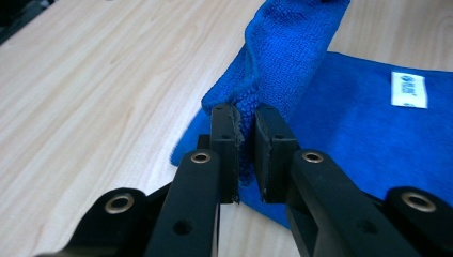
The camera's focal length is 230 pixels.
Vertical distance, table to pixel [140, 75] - 0.0 in
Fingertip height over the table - 2.8 in
